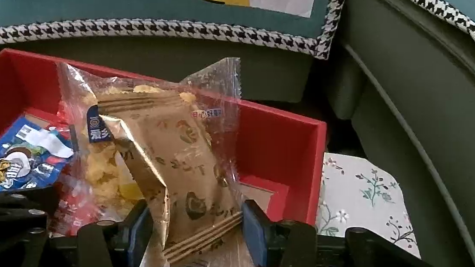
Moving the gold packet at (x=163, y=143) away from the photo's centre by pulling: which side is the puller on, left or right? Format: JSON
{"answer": "left"}

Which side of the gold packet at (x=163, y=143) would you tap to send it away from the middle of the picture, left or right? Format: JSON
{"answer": "right"}

